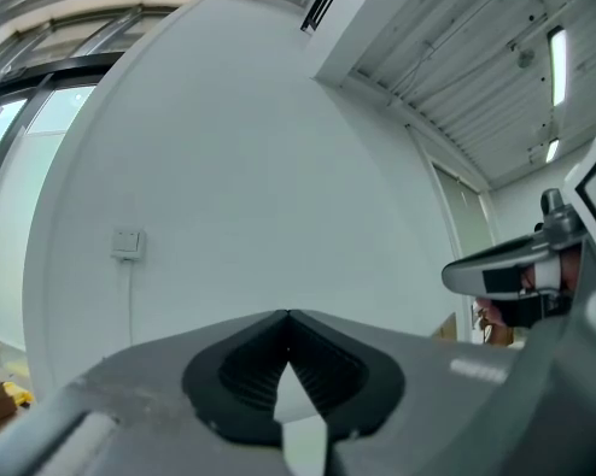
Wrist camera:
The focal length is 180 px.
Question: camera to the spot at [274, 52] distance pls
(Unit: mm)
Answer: 879mm.

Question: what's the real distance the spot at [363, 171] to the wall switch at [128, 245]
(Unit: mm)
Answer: 1014mm.

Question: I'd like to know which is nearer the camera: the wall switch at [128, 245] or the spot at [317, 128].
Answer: The wall switch at [128, 245].

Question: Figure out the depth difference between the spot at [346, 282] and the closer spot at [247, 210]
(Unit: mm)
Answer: 106mm.

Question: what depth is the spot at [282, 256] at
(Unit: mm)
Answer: 584mm.

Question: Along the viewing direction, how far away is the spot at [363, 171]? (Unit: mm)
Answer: 888mm.

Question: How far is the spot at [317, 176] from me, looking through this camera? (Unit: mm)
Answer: 732mm.

